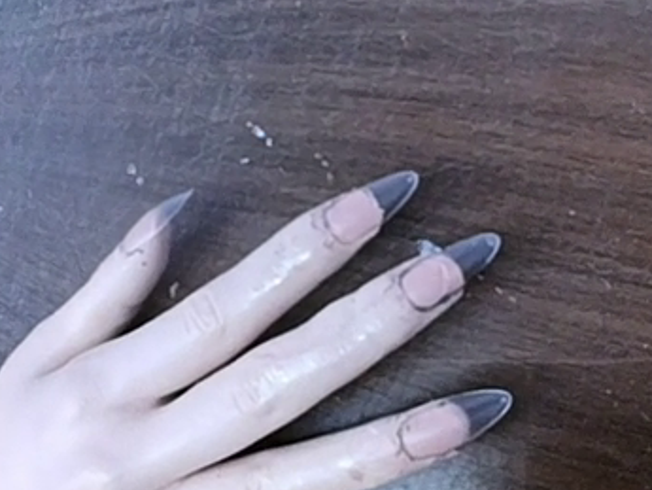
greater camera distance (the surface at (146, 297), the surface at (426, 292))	The surface at (146, 297)
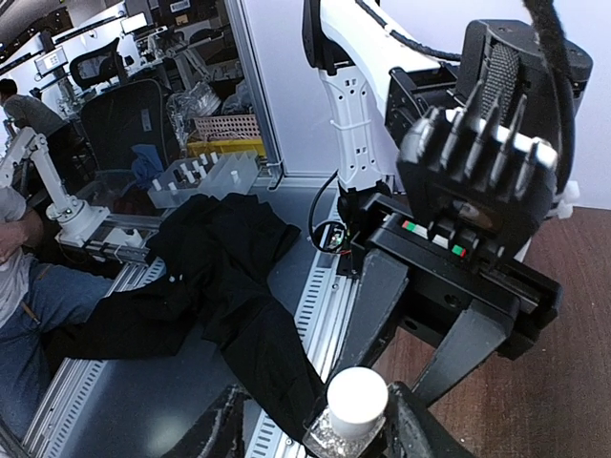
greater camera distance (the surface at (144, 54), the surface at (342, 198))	The surface at (144, 54)
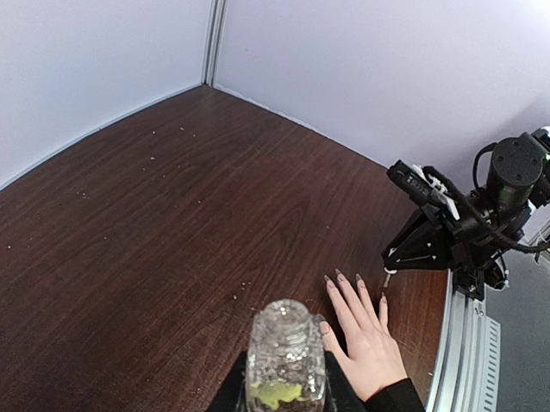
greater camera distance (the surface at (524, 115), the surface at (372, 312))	The surface at (524, 115)
